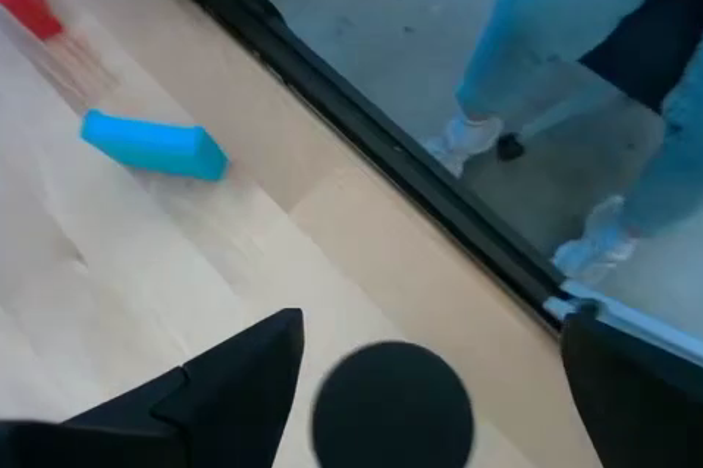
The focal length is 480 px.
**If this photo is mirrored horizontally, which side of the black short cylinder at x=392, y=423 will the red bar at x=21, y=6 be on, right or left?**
right

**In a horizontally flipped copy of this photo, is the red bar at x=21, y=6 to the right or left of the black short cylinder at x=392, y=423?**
right

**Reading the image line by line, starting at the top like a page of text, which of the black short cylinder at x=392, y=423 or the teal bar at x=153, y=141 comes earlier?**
the teal bar

